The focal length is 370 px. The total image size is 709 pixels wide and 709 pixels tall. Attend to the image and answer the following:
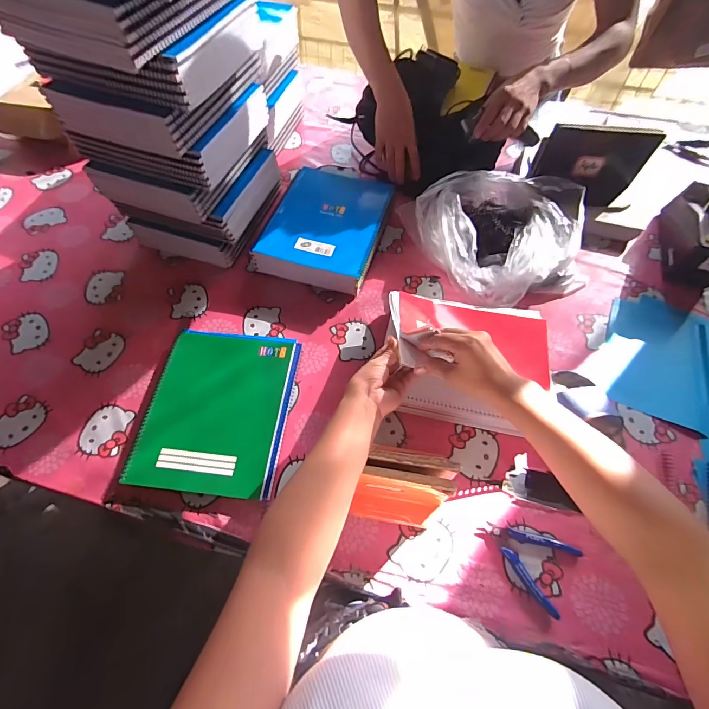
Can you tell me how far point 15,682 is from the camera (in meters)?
1.146

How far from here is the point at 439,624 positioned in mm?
366

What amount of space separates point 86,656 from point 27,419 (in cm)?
121.6

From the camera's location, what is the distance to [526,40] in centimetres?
86.5

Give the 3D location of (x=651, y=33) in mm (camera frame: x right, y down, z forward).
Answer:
(982, -1063, 1237)

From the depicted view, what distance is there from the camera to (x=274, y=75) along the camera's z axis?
30.51 inches

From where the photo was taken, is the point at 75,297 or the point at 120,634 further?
the point at 120,634

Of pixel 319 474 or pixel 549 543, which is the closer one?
pixel 319 474

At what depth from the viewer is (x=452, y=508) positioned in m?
0.524

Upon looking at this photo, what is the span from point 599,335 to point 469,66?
30.09 inches

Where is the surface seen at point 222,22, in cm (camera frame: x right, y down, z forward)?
(-17.8, -44.7, 50.4)

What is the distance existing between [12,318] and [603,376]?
3.373 feet

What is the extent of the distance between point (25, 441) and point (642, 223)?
1.291 meters

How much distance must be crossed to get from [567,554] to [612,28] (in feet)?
3.196

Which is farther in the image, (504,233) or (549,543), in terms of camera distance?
(504,233)

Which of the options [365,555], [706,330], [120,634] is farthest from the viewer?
[120,634]

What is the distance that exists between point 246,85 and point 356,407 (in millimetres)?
560

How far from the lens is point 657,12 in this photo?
1.212 meters

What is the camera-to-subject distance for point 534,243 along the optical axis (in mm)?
655

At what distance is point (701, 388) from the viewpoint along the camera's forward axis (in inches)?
24.14

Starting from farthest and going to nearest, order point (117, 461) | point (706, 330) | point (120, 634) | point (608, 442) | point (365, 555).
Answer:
point (120, 634) > point (706, 330) > point (117, 461) > point (365, 555) > point (608, 442)

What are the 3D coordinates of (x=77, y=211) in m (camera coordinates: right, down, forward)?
(-0.604, -0.312, 0.815)

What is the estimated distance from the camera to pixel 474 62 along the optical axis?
952 mm
